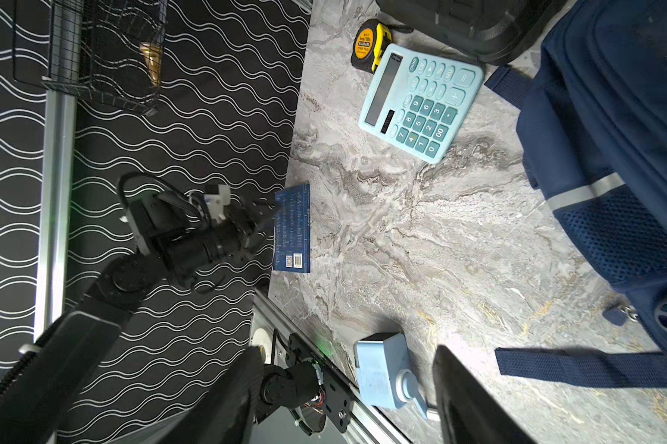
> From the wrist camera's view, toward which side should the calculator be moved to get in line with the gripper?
left
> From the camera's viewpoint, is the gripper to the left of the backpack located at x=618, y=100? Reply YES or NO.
YES
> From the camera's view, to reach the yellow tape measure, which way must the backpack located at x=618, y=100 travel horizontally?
left
